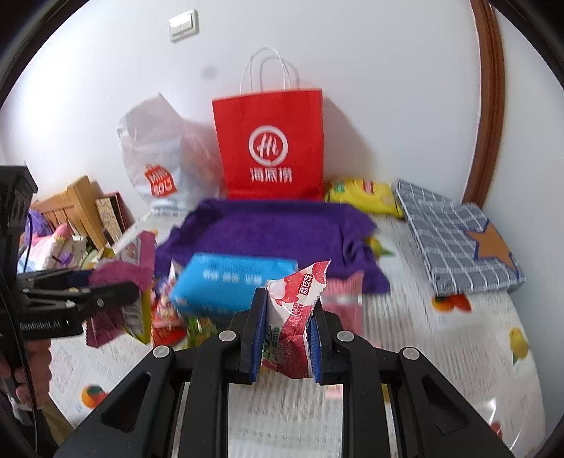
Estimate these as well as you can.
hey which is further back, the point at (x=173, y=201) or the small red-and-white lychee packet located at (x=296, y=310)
point at (x=173, y=201)
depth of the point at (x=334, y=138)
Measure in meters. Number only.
0.484
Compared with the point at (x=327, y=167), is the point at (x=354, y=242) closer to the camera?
Yes.
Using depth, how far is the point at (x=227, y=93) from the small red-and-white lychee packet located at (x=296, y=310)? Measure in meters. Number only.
0.542
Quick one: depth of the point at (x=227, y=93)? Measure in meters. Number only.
0.436
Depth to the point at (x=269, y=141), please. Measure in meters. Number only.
0.411
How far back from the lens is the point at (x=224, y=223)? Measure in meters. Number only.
0.467
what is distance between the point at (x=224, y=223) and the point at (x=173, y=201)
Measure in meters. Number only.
0.166
